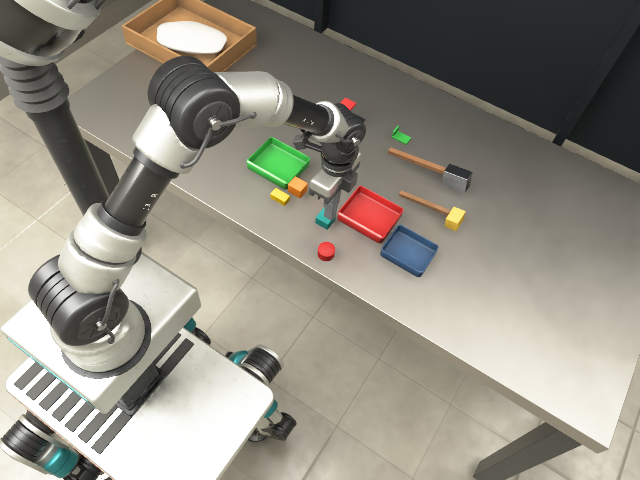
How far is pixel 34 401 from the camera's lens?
1228mm

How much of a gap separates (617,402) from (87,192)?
46.68 inches

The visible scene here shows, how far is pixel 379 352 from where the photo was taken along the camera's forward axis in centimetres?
201.6

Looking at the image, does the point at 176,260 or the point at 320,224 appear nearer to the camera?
the point at 320,224

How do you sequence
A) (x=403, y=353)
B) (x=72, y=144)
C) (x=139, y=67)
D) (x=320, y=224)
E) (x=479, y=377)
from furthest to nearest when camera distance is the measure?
(x=403, y=353)
(x=139, y=67)
(x=320, y=224)
(x=479, y=377)
(x=72, y=144)

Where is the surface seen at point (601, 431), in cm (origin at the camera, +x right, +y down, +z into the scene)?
(61.5, 41.8, 115.8)

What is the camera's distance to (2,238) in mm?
2178

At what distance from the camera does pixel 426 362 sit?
2.007 meters

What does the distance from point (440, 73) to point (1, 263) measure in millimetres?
1832

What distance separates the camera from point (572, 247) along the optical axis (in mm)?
1420

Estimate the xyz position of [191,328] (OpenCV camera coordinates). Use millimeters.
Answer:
(-371, 256, 1532)

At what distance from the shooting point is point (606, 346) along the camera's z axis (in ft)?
4.163

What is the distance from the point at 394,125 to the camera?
1.624 meters

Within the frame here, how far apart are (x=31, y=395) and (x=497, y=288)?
1147 millimetres

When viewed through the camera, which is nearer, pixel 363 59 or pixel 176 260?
pixel 363 59

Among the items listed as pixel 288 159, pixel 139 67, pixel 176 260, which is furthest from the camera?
pixel 176 260

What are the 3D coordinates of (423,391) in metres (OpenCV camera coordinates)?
(0.380, 0.556, 1.946)

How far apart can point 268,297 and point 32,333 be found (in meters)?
1.200

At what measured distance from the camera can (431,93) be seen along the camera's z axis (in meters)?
1.713

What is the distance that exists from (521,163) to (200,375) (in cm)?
108.5

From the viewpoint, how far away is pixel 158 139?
693 mm

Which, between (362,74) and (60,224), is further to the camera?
(60,224)

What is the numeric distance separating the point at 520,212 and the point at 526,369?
0.457m
